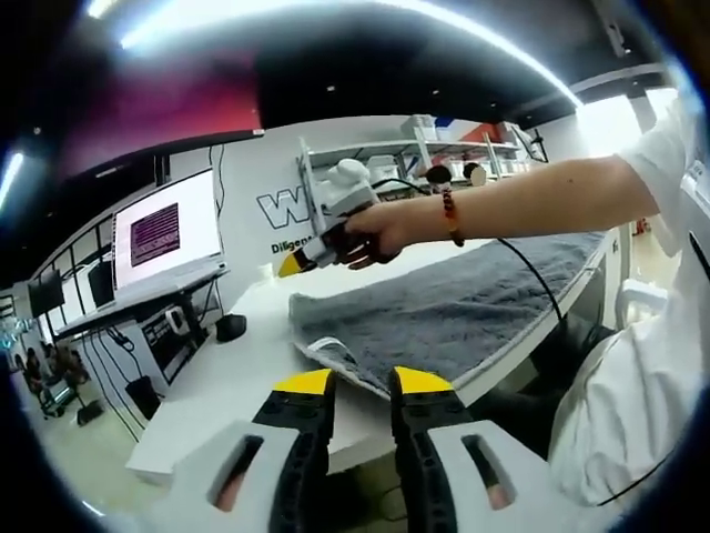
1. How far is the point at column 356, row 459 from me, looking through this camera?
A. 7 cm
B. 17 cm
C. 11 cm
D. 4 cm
C
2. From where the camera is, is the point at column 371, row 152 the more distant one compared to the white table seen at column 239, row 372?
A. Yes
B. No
A
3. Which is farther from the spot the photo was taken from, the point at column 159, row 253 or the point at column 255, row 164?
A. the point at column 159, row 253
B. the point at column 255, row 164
B
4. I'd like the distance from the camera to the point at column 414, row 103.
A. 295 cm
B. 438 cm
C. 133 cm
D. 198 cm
A
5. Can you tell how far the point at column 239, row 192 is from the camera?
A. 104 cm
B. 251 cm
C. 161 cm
B
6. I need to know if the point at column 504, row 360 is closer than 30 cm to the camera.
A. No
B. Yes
B
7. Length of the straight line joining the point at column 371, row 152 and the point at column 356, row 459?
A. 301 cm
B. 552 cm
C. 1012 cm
A
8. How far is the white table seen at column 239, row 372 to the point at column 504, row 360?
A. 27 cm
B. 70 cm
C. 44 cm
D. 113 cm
A
